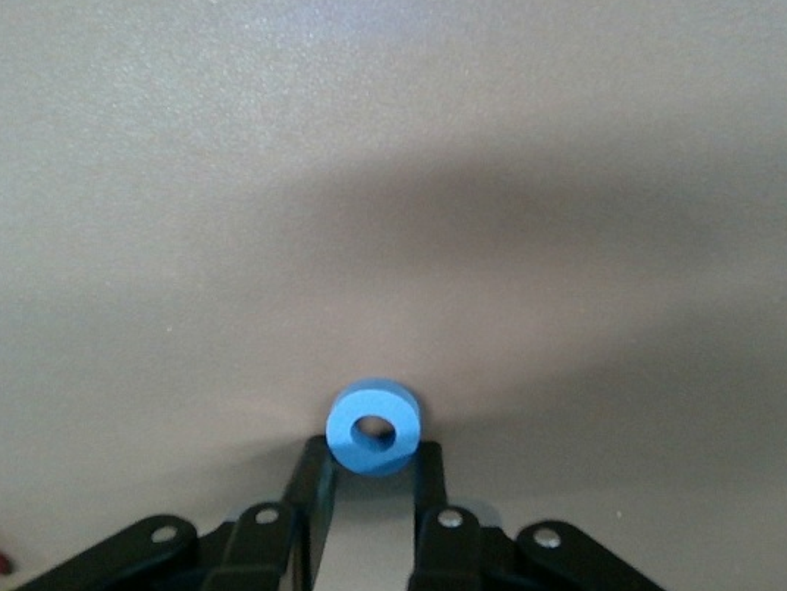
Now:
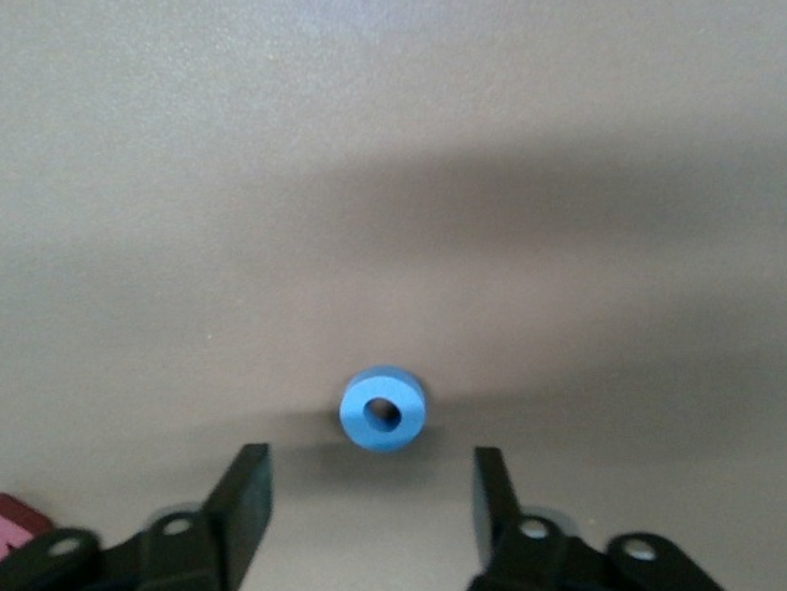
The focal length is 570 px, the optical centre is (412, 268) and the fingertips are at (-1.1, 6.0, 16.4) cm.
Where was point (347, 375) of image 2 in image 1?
[336, 391]
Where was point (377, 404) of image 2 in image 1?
[369, 422]
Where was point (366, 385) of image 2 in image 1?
[356, 400]
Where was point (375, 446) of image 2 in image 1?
[367, 469]
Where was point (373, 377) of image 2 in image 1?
[364, 390]
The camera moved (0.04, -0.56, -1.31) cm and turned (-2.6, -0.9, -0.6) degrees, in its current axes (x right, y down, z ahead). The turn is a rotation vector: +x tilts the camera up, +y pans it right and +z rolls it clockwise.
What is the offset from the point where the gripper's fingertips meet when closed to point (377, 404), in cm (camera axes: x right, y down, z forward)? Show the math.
In image 1: (369, 422)
Lens distortion: small, but the parallax is too slight for a reliable depth
Depth ≈ 17.5 cm
Right of the camera = (x - centre x) · depth / focal length = (377 - 412) · 17.5 / 570 = -1.1 cm
Down from the camera = (y - centre y) · depth / focal length = (404 - 268) · 17.5 / 570 = 4.2 cm
From the fingertips = (right, down, depth) - fingertips = (-1.1, 4.2, 17.5) - (-1.1, 6.0, 16.4) = (0.0, -1.8, 1.1) cm
Between the fingers? maybe
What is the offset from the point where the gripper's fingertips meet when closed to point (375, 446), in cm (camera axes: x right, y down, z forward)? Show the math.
In image 1: (367, 469)
Lens distortion: small
Without the rotation = (367, 469) rotated by (2.6, 0.9, 0.6) degrees = (375, 440)
Parallax in y = 440 - 446 = -6 px, too small to triangulate
Depth ≈ 17.1 cm
Right of the camera = (x - centre x) · depth / focal length = (375 - 412) · 17.1 / 570 = -1.1 cm
Down from the camera = (y - centre y) · depth / focal length = (446 - 268) · 17.1 / 570 = 5.3 cm
From the fingertips = (right, down, depth) - fingertips = (-1.1, 5.3, 17.1) - (-1.1, 6.0, 16.4) = (0.0, -0.7, 0.7) cm
Between the fingers? maybe
